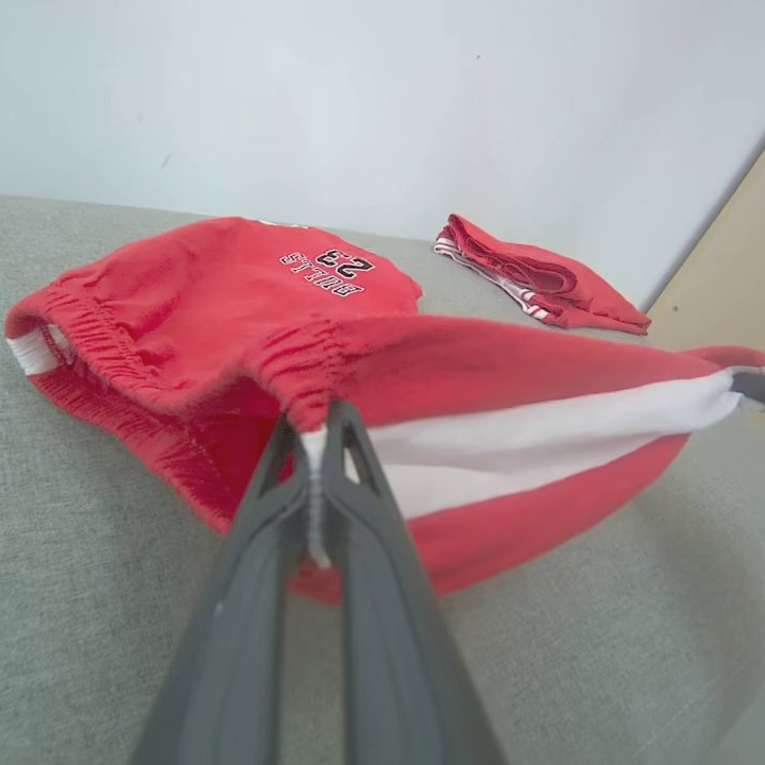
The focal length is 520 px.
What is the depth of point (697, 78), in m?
0.871
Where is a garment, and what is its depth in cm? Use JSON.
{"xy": [239, 322], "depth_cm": 27.7}
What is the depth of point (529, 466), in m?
0.169
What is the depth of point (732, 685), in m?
0.246
